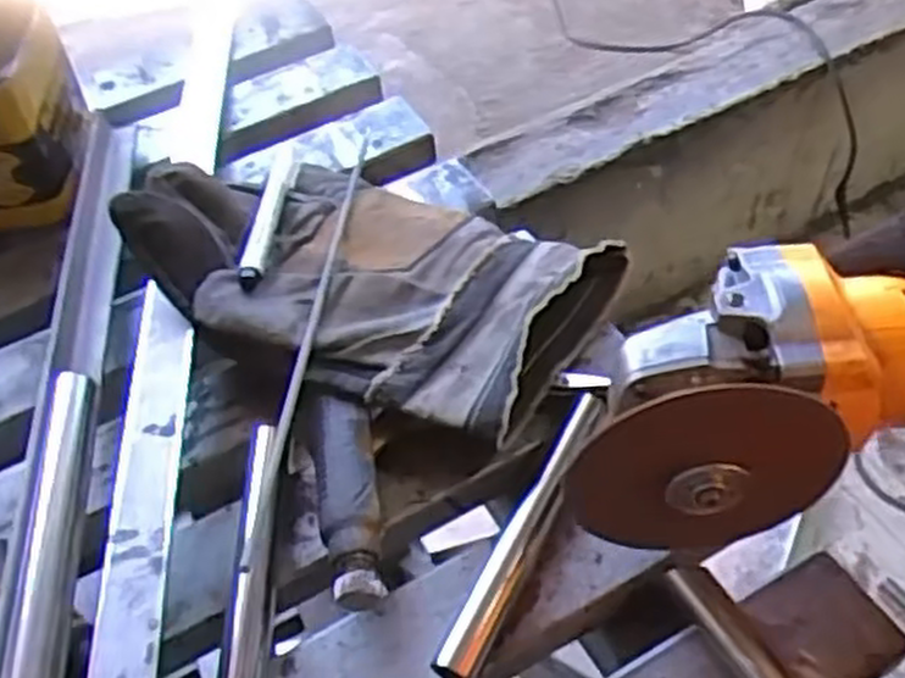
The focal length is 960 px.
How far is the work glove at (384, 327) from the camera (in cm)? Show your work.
Opposite edges: (108, 209), (593, 330)
Real span ≈ 24.9 cm
Span in pixels = √((593 − 108)² + (330 − 209)²) = 500 px
Depth = focal length × real span / span in pixels = 960 × 24.9 / 500 = 47.8 cm
